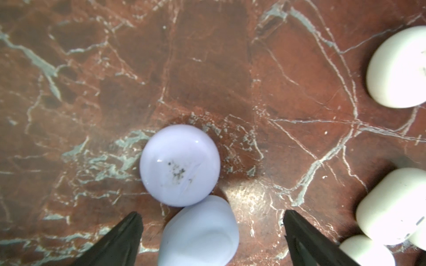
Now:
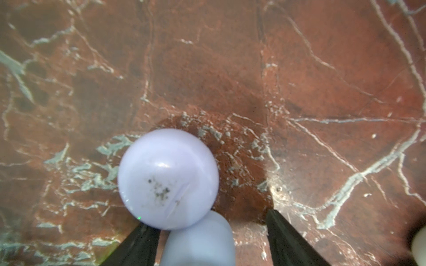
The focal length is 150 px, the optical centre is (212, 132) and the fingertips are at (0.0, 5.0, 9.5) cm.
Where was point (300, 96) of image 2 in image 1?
[276, 103]
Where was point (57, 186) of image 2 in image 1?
[71, 177]
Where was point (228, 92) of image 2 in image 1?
[226, 98]
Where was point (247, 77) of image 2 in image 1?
[240, 87]
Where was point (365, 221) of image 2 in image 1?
[324, 198]
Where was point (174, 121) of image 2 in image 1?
[183, 119]
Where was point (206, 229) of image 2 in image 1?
[211, 206]
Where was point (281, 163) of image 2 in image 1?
[264, 153]
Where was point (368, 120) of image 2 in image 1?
[321, 121]
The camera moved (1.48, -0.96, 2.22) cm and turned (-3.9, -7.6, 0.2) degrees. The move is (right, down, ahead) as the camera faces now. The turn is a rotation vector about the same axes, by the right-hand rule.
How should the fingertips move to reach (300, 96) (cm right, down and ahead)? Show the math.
Same point in image 1: (276, 103)
Lens distortion: small
With the camera's turn undone = (276, 103) rotated by (3.9, 7.6, -0.2) degrees = (302, 90)
Disparity in y = 90 - 96 = -6 px, too small to triangulate
Depth: about 7.8 cm
Right of the camera: about 4.6 cm
Down from the camera: about -1.7 cm
Offset = (right, down, depth) - fingertips = (4.6, -1.7, 7.8) - (0.0, 5.0, 9.5) = (4.6, -6.7, -1.7) cm
Is that point where the fingertips would close? no
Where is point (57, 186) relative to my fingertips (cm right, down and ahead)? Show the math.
Same point in image 1: (71, 177)
Lens distortion: small
With the camera's turn undone = (71, 177) rotated by (3.9, 7.6, -0.2) degrees = (106, 162)
Disparity in x = 106 - 57 = 49 px
Pixels from centre = 106 - 212 = -106 px
Depth = (focal length * move right - pixels from centre * move ahead) / disparity = (150 * 1.48 - (-106) * 2.22) / 49 = (222 - (-235.32)) / 49 = 457.32 / 49 = 9.3 cm
Right of the camera: about -9.7 cm
Down from the camera: about 3.2 cm
Offset = (right, down, depth) - fingertips = (-9.7, 3.2, 9.3) - (0.0, 5.0, 9.5) = (-9.7, -1.8, -0.2) cm
Is that point where the fingertips would close? no
